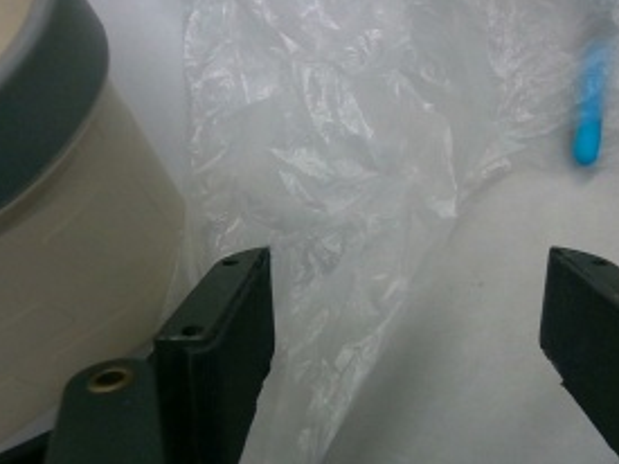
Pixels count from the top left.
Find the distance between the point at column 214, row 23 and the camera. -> It's 22.2 centimetres away.
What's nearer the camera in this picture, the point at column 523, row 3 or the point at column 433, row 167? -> The point at column 433, row 167 is the nearer one.
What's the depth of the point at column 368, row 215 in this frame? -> The depth is 15.9 centimetres.
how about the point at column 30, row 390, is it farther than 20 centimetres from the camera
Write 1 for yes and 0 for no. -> 0
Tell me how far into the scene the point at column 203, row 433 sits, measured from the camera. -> About 7.1 centimetres.
